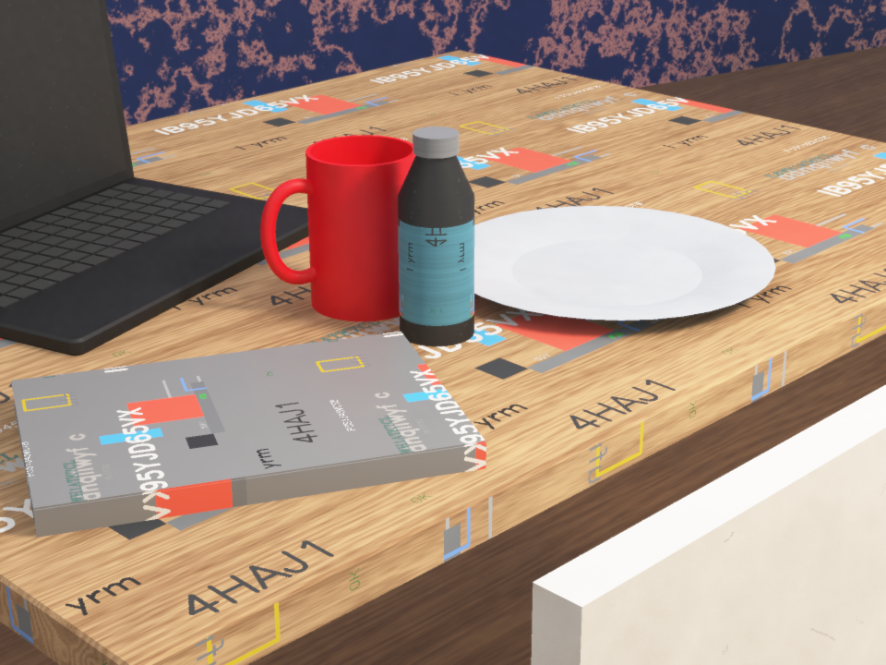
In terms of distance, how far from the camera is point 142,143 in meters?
1.526

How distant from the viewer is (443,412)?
93.9 centimetres

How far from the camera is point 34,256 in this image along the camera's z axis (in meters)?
1.200

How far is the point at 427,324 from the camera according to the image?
1.066 metres

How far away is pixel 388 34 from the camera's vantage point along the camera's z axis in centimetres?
413.2

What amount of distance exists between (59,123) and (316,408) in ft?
1.573

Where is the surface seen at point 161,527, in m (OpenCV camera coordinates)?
(-0.149, 0.103, 0.849)

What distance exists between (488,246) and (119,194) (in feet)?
1.081

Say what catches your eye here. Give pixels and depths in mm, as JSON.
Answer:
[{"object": "laptop", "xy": [89, 199], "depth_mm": 1325}, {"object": "mug", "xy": [347, 225], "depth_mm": 1086}]

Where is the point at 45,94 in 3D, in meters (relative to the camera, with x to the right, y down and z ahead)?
(-0.317, -0.190, 1.286)

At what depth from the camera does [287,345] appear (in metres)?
1.031

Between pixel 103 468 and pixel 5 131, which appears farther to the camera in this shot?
pixel 5 131

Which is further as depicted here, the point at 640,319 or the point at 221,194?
the point at 221,194

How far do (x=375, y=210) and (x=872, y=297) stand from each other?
363mm

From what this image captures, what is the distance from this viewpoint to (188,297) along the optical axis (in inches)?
45.25

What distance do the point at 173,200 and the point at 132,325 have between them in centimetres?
24.6

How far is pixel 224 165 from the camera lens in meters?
1.458
